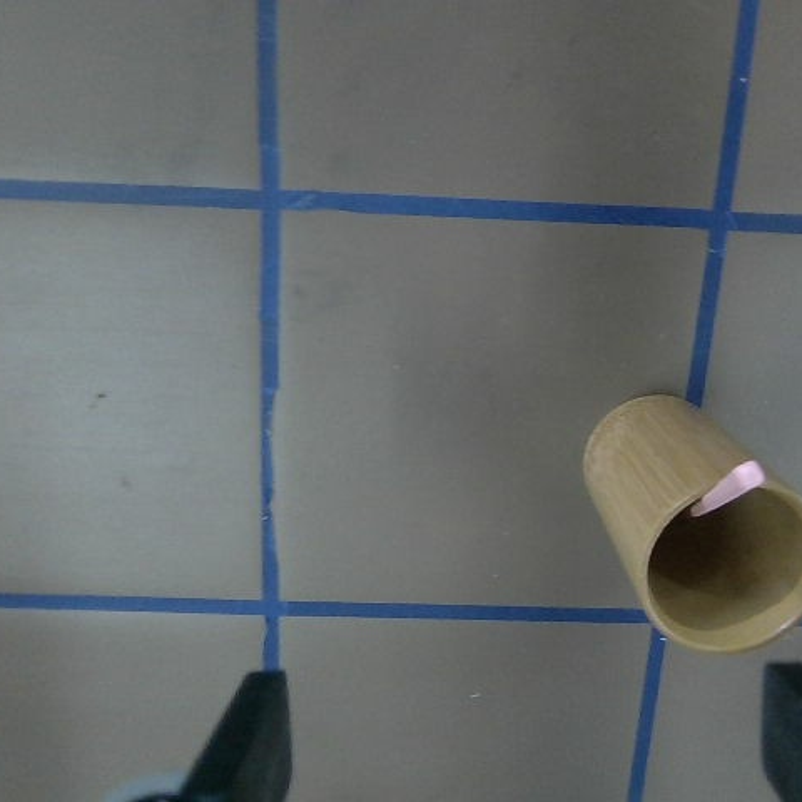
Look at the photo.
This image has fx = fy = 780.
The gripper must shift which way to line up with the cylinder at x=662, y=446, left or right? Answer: Right.
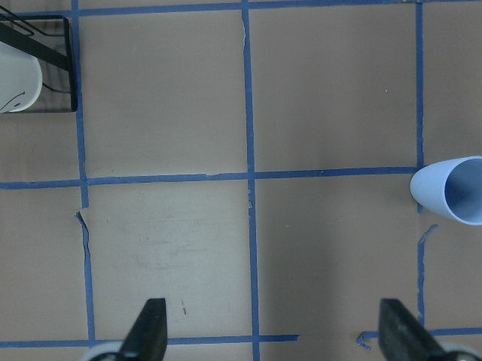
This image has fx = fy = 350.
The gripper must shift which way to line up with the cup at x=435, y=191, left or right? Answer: Right.
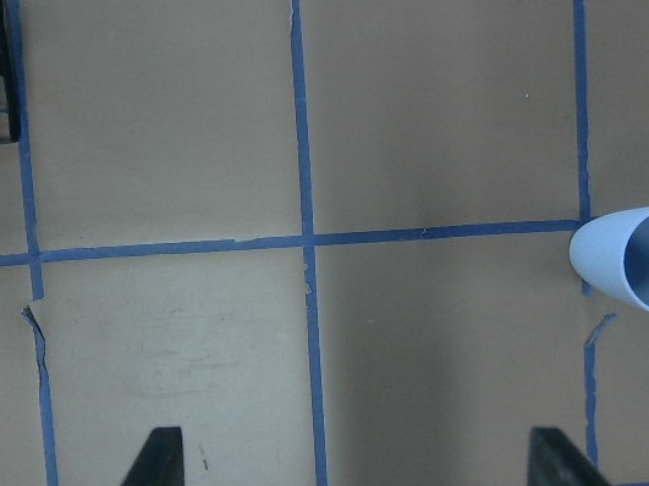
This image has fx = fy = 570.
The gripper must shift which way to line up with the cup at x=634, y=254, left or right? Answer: Right.
